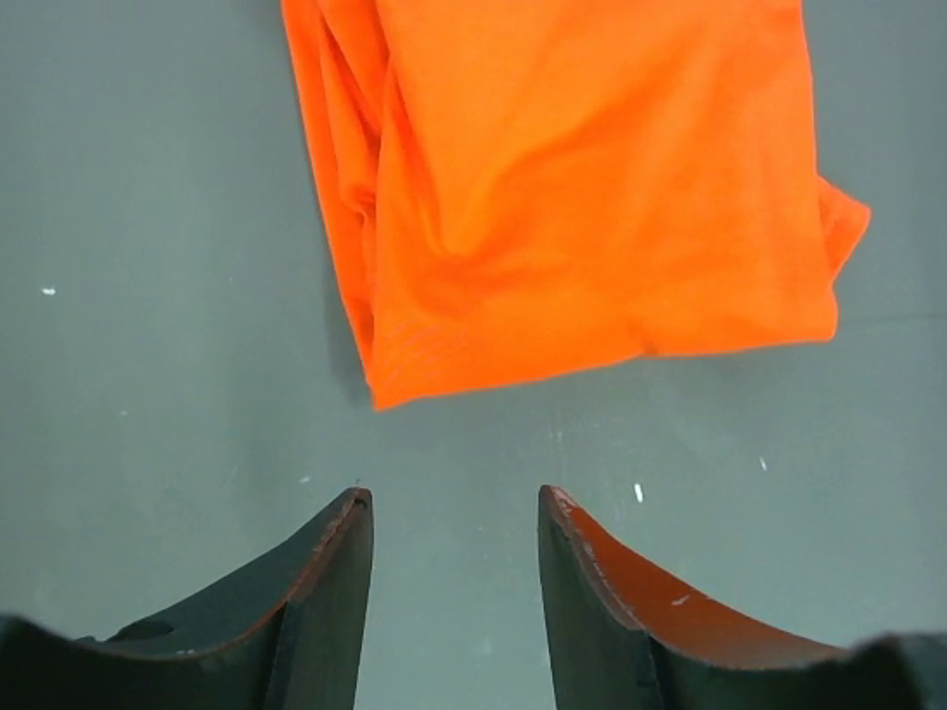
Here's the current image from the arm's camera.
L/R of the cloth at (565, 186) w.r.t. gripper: Right.
